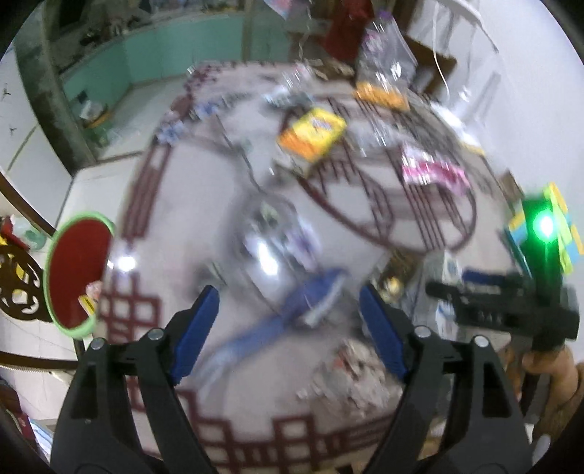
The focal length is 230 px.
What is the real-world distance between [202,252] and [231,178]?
113 mm

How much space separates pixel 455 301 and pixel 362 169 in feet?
0.84

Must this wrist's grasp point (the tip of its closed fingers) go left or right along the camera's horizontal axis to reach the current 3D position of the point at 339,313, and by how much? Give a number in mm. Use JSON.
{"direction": "right", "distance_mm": 53}

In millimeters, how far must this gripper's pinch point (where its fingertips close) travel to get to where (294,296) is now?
108

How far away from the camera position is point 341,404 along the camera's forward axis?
147mm

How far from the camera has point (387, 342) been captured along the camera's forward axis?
0.08 meters

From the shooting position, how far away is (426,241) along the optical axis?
0.29 m

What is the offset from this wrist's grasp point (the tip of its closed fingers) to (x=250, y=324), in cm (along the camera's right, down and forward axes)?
(-4.0, 6.2, 8.0)

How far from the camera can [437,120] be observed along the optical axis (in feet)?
1.74

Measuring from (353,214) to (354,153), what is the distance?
130 mm

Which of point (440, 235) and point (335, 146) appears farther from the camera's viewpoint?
point (335, 146)

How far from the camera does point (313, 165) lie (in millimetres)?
307

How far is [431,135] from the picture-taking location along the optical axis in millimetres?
464

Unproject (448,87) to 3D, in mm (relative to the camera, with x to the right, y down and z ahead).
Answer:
(605, -543, 571)

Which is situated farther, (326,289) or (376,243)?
(376,243)

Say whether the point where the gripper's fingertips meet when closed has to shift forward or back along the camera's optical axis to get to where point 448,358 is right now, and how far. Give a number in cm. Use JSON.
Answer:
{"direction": "back", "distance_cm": 7.4}

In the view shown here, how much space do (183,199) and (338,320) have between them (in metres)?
0.24

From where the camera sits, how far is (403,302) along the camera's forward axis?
9.47 inches

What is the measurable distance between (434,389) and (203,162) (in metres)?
0.35

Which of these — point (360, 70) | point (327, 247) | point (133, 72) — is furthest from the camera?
point (133, 72)

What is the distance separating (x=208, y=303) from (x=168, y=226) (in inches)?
7.42

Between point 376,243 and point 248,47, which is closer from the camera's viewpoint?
point 376,243

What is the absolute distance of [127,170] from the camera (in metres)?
1.19

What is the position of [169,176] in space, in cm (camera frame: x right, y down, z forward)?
(-17.7, -7.7, 28.9)

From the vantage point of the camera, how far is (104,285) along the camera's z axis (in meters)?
0.20

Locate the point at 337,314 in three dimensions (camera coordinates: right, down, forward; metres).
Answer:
(0.050, 0.092, 0.227)

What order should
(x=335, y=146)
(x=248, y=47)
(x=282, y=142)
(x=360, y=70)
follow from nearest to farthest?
(x=282, y=142) → (x=335, y=146) → (x=360, y=70) → (x=248, y=47)
